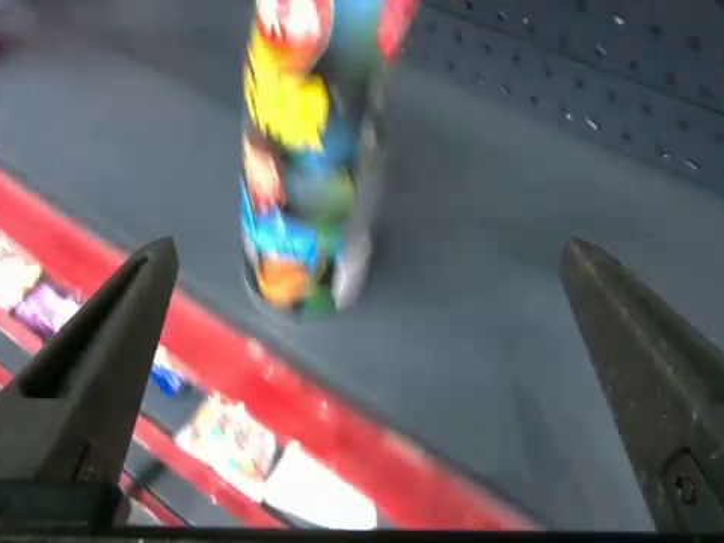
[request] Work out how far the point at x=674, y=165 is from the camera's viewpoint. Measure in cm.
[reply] 38.7 centimeters
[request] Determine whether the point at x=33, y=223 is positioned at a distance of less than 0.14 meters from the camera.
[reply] No
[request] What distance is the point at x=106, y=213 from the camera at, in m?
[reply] 0.284 meters
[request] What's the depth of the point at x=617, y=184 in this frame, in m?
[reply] 0.379 meters
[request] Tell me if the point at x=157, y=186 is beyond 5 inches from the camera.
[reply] Yes
